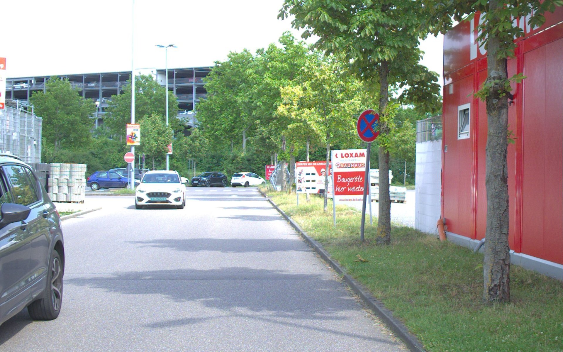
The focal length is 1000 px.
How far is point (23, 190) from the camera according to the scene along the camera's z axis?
9.28 metres

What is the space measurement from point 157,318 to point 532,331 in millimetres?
3955

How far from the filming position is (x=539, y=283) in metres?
10.8

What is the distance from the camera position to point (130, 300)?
11.8 metres

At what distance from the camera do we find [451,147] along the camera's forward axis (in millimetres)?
17676

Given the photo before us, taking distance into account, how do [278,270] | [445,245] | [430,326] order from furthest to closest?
[445,245] → [278,270] → [430,326]

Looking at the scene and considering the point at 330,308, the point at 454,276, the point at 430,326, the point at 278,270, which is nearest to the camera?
the point at 430,326

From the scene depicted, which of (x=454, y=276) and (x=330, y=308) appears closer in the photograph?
(x=330, y=308)

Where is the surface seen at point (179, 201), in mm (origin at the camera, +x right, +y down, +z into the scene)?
(-3750, 1087, 37735)

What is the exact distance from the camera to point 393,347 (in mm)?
8736

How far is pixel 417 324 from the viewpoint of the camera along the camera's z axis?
920 cm

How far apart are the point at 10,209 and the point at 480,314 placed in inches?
171

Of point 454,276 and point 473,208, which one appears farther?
point 473,208

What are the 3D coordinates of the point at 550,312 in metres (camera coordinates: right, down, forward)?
(2.44, 1.25, 9.03)

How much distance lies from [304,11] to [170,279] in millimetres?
5412

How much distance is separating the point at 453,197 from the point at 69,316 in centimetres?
877

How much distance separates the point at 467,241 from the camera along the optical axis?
52.4ft

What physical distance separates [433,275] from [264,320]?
3.12 meters

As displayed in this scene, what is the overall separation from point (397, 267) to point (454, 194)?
4180 millimetres

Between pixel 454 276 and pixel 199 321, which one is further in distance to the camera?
pixel 454 276

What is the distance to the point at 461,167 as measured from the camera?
663 inches

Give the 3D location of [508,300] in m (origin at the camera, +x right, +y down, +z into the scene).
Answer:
(2.19, 1.22, 9.58)

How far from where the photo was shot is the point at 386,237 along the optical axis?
18.6m
